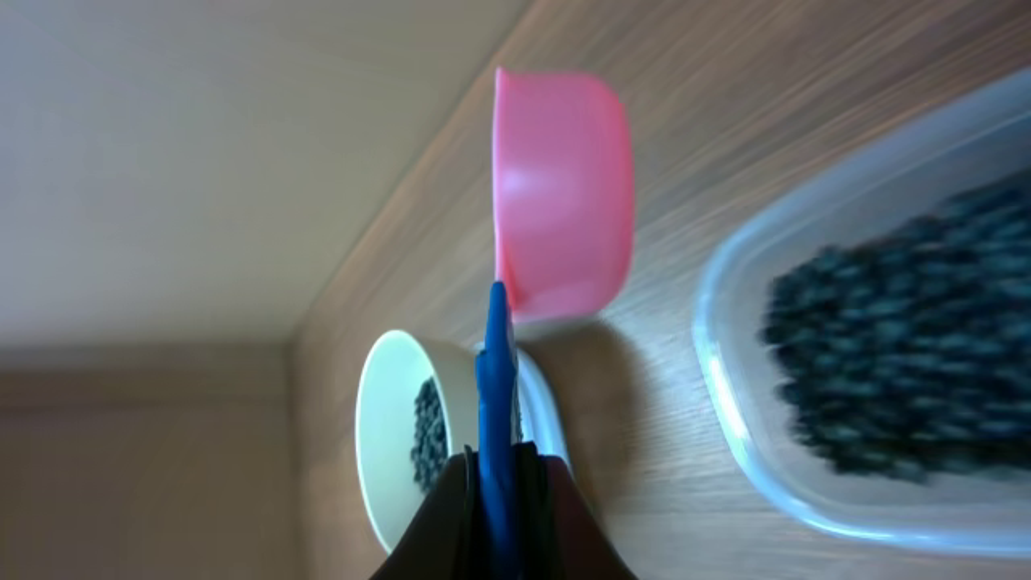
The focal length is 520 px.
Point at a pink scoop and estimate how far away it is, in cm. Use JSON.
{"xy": [564, 155], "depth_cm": 12.4}
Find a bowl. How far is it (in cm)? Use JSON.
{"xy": [960, 147], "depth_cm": 15.2}
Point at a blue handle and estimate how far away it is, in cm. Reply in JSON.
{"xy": [495, 360], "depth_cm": 9.1}
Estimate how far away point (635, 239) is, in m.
0.336
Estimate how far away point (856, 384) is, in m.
0.198
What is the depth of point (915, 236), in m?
0.189
